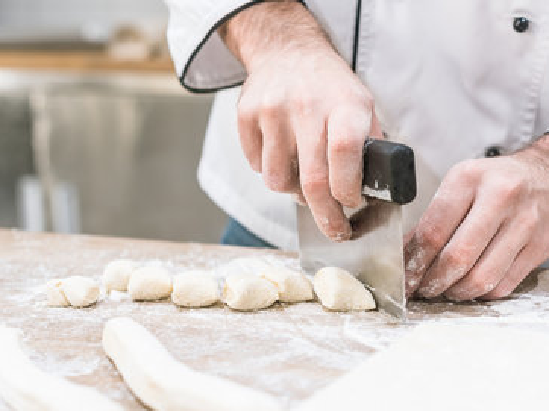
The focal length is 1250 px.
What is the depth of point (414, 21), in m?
1.004
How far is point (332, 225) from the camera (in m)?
0.888
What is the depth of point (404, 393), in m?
0.716
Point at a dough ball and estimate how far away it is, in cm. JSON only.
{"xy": [341, 290], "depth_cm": 89.4}
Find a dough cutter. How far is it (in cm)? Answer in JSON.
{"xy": [370, 228], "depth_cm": 89.0}
